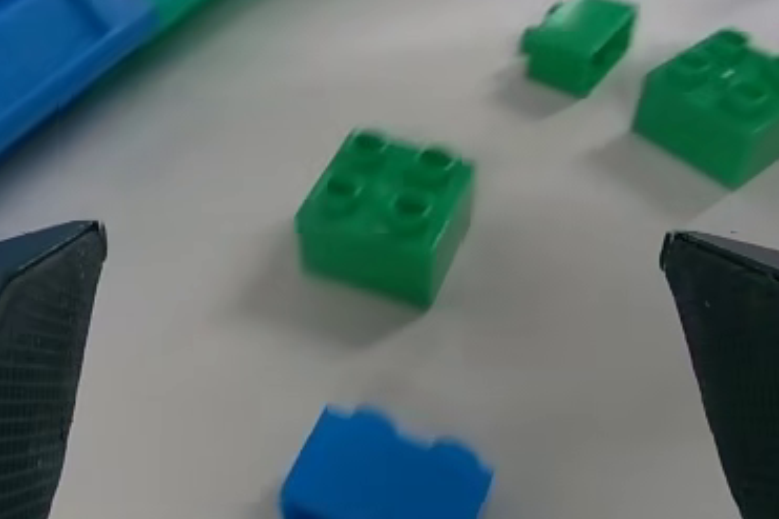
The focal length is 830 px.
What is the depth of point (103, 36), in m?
0.210
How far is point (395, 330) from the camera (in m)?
0.179
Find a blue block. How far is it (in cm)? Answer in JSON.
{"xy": [376, 499], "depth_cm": 13.5}
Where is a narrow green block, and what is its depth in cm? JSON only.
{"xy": [582, 36], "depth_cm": 23.2}
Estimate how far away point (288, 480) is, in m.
0.138
